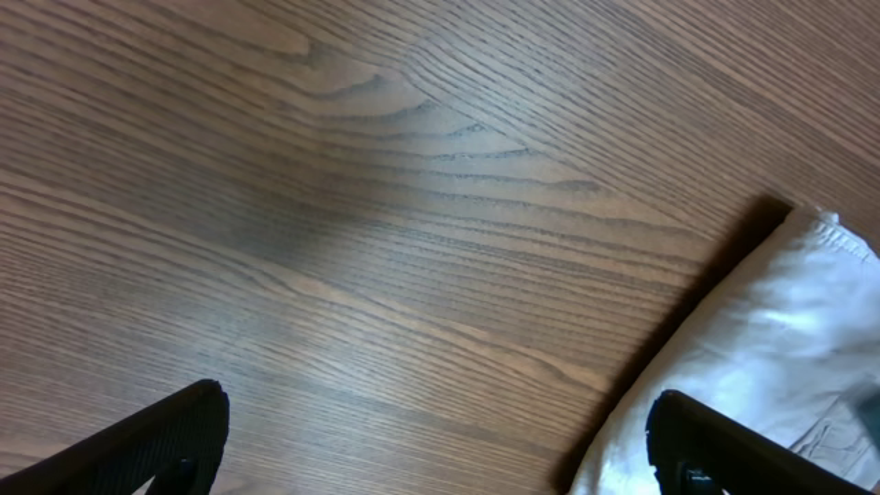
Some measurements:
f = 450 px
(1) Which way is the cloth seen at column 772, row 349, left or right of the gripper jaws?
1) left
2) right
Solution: 2) right
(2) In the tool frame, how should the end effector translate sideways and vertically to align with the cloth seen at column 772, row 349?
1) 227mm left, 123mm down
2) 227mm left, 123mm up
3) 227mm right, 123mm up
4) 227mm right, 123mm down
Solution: 4) 227mm right, 123mm down
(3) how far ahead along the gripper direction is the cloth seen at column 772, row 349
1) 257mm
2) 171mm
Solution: 2) 171mm
